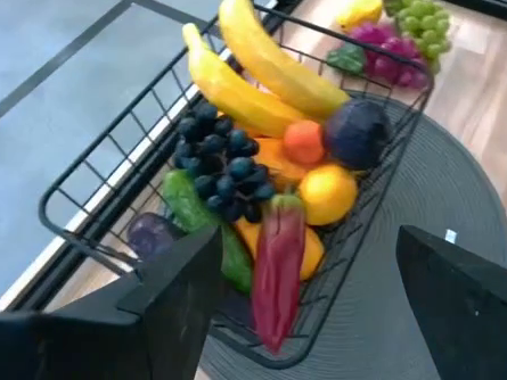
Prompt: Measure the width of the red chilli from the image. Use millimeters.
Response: 36 millimetres

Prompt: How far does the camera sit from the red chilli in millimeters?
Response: 294 millimetres

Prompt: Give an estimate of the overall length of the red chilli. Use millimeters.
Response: 122 millimetres

